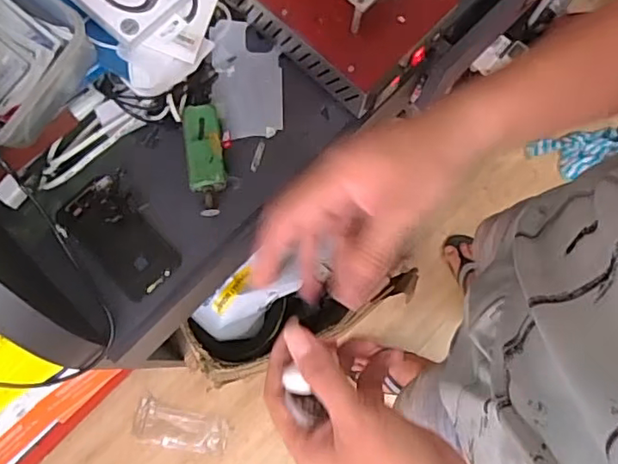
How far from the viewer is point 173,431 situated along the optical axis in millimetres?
1323

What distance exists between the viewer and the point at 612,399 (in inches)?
10.60

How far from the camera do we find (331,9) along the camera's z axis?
24.51 inches

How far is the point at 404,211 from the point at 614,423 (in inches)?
6.22

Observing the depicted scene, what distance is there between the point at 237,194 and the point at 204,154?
0.207 ft

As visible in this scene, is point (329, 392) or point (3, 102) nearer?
point (329, 392)

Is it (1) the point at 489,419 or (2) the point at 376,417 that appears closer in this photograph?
(2) the point at 376,417

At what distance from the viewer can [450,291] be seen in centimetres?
140.0

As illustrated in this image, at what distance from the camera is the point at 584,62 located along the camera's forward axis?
36.7 cm

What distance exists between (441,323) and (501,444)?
92.4cm

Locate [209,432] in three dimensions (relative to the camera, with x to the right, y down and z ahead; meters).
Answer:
(-0.233, 0.470, 1.327)

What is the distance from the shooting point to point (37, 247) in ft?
2.136

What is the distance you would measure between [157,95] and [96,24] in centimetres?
10.0

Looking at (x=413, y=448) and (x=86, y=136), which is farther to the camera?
(x=86, y=136)

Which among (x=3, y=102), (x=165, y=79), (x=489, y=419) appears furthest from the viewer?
(x=165, y=79)

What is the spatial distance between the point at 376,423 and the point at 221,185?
0.379 meters

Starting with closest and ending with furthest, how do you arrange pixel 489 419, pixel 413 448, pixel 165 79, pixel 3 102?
pixel 413 448 < pixel 489 419 < pixel 3 102 < pixel 165 79

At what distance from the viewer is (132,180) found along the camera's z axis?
67.1 centimetres

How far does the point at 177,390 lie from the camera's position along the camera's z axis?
134.7 centimetres

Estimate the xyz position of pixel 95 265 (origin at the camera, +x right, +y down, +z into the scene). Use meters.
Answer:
(-0.238, 0.037, 0.624)

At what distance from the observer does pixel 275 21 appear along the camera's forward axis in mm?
650

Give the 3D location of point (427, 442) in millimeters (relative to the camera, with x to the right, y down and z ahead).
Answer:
(72, 128, 348)

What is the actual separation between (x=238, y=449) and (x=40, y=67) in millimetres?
1005
